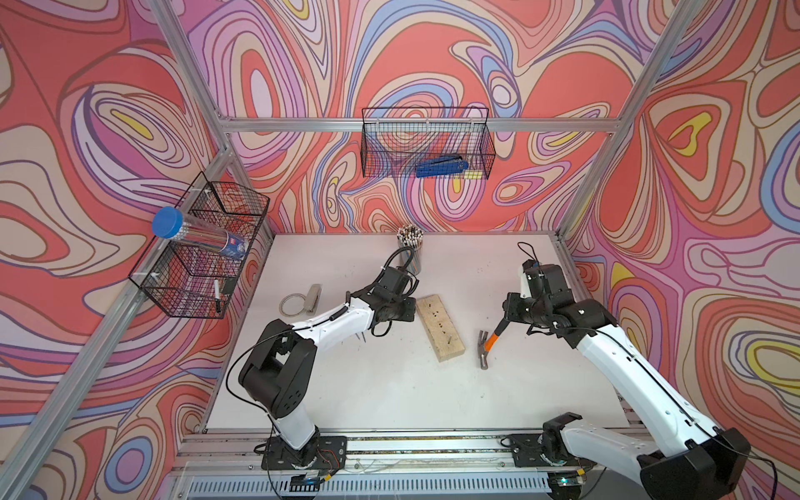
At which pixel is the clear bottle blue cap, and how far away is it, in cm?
(169, 222), 63.0 cm
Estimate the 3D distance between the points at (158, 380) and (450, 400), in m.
0.709
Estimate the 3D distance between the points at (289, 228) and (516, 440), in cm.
106.4
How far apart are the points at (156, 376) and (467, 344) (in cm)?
78.9
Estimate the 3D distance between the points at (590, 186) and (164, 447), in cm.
145.3
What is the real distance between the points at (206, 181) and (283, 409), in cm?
66.8
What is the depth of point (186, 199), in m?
0.783
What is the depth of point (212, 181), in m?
0.836
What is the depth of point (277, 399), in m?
0.452
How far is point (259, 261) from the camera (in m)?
1.190
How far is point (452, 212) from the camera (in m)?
1.195
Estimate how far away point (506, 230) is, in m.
1.264
